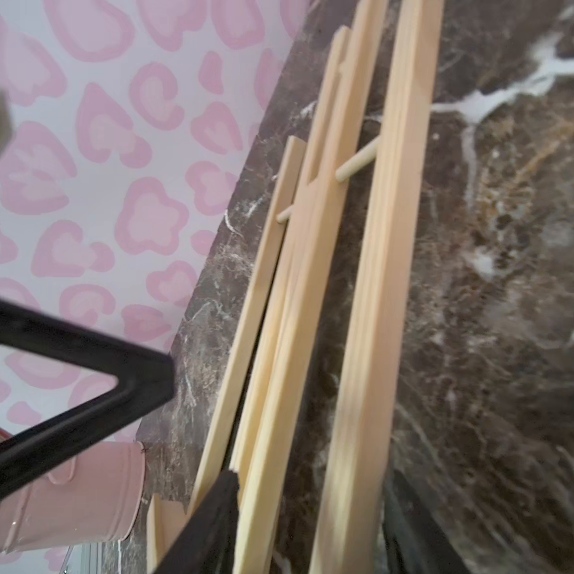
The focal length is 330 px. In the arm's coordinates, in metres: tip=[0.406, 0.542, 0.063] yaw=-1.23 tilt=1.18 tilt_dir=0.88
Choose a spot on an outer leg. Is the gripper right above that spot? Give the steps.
Outer leg: pixel (380, 308)
Where the gripper would land: (315, 488)
Offset right in the image ≈ 0.026 m
Offset up in the image ≈ 0.045 m
Image right, in the arm's axes = (cos(yaw), sin(yaw)) = (cos(-1.23), sin(-1.23)) = (0.334, -0.942)
Image up, in the arm's axes = (-sin(yaw), cos(yaw)) = (0.942, 0.334)
Move = offset right × image right + offset up × image up = 0.026 × (0.334, -0.942) + 0.045 × (0.942, 0.334) = (0.051, -0.009) m
Target = tip + move = (0.406, 0.542) + (0.051, -0.009) = (0.457, 0.533) m
Length of the move = √(0.051² + (-0.009)²) = 0.052 m
Lined up (within 0.02 m)? 0.052 ≥ 0.02, so no
